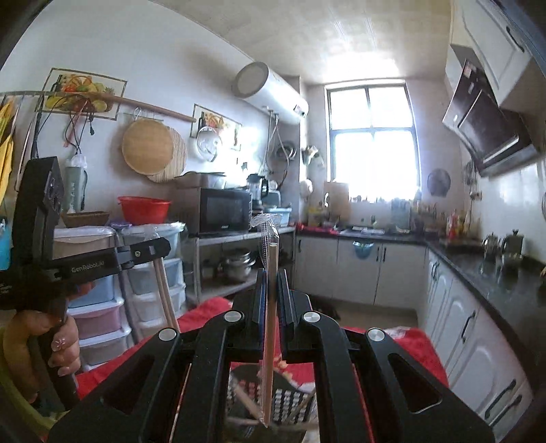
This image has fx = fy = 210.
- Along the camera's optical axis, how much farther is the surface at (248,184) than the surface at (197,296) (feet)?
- By about 1.6 ft.
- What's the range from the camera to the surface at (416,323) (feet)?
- Roughly 4.2 ft.
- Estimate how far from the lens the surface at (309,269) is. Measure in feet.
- Close to 6.6 ft.
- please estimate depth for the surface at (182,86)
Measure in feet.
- The camera is 4.1 ft from the surface at (182,86).
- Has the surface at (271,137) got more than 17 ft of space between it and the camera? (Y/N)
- N
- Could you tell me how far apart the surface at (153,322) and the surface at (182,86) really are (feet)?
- 5.3 ft
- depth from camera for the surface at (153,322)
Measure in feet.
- The camera is 2.9 ft from the surface at (153,322).
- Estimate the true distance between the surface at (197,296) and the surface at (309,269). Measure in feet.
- That's roughly 4.0 ft.
